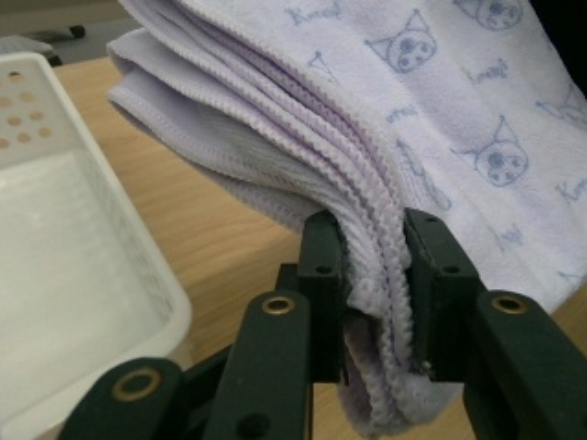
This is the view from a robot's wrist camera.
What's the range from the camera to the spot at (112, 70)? 482 millimetres
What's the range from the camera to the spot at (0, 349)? 237 millimetres
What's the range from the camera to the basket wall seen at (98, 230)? 300 millimetres
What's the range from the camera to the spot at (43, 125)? 345 millimetres
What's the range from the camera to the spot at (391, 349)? 91 millimetres
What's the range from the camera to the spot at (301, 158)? 105 millimetres
